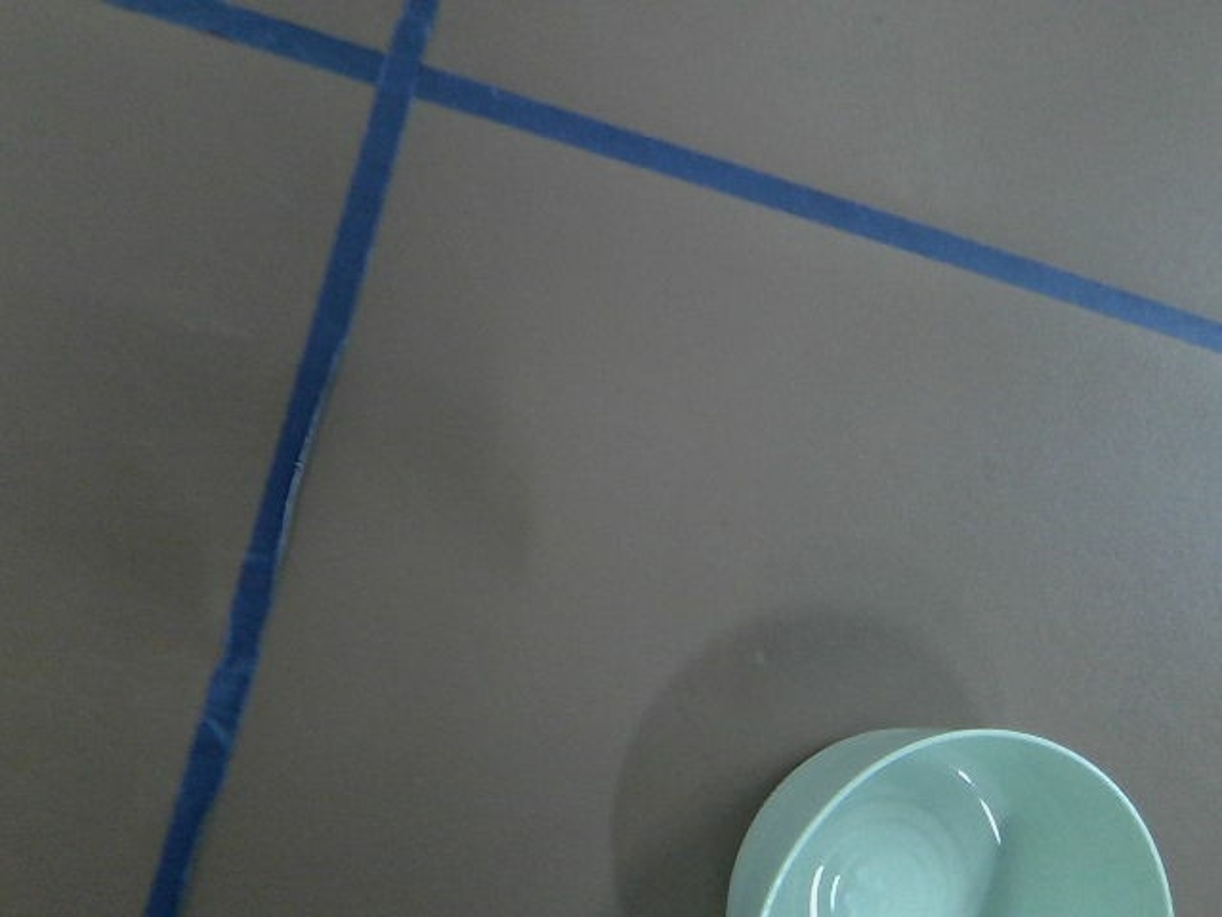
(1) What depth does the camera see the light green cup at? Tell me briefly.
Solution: About 25.2 cm.
